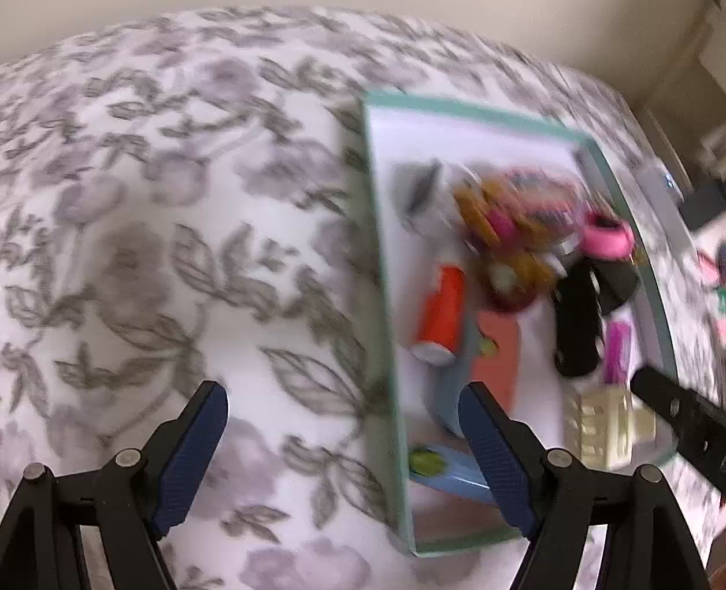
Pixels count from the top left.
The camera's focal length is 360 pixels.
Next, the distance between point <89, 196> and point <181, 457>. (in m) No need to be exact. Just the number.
0.24
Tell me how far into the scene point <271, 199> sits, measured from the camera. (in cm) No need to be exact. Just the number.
22
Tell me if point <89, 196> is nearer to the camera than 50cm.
yes
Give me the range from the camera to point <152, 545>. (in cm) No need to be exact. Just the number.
4
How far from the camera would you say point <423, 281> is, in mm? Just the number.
214
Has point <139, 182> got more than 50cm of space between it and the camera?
no
